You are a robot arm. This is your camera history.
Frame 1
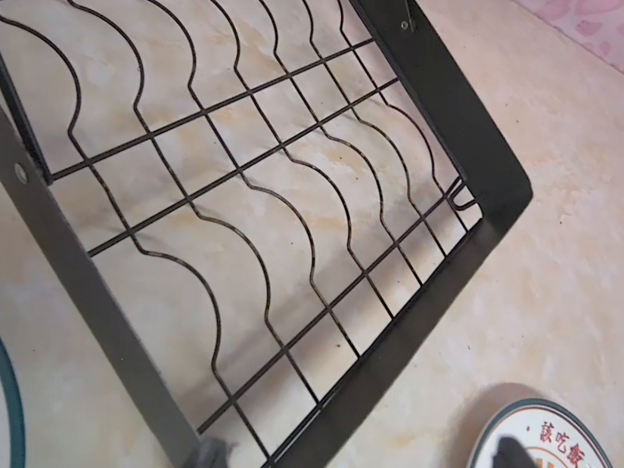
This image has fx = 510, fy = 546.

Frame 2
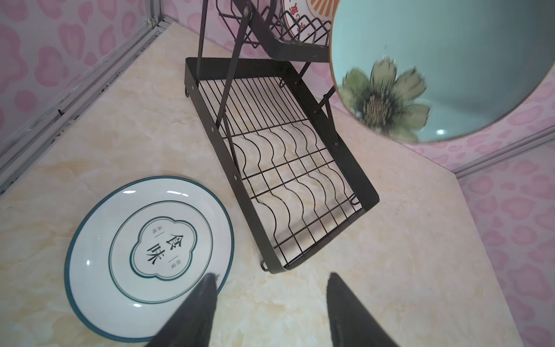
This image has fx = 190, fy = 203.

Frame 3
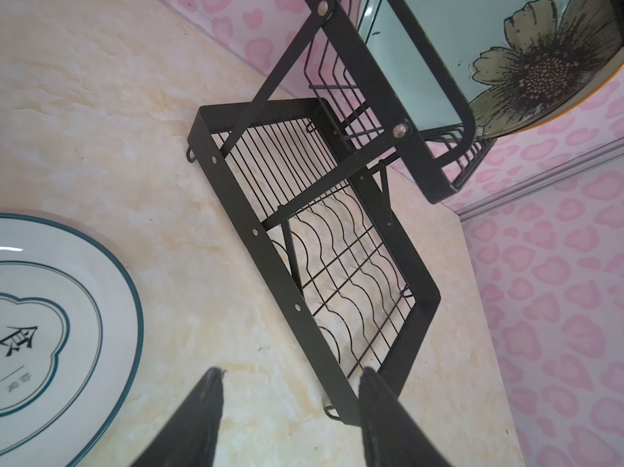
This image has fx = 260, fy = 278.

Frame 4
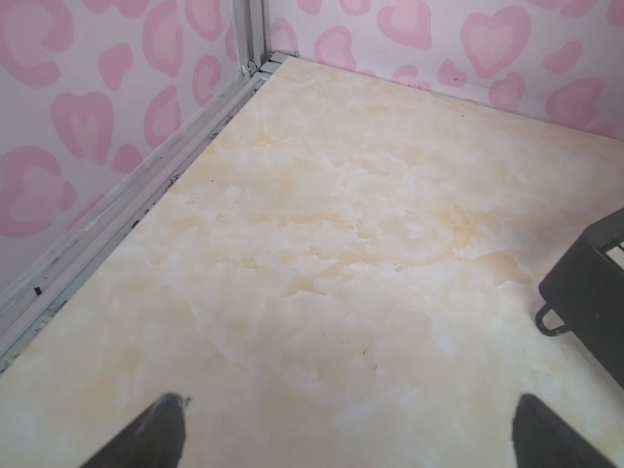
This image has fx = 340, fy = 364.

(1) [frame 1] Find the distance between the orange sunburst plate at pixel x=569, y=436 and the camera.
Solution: 38.1 centimeters
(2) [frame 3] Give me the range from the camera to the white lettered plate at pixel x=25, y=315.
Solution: 19.3 centimeters
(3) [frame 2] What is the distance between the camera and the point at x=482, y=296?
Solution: 51.9 centimeters
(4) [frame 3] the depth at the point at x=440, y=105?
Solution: 17.1 centimeters
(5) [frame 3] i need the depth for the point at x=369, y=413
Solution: 8.3 centimeters
